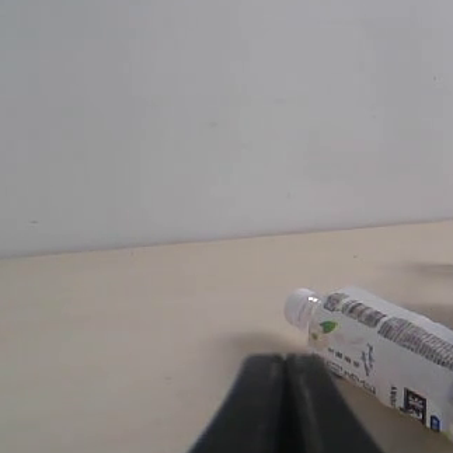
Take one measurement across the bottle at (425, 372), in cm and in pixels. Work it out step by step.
True span ≈ 5.7 cm
Edge pixels: (407, 414), (446, 329)
Span in pixels = √((446 - 407)² + (414 - 329)²) = 94 px
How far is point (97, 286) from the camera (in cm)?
62.2
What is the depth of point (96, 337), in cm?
54.3
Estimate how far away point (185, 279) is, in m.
0.637
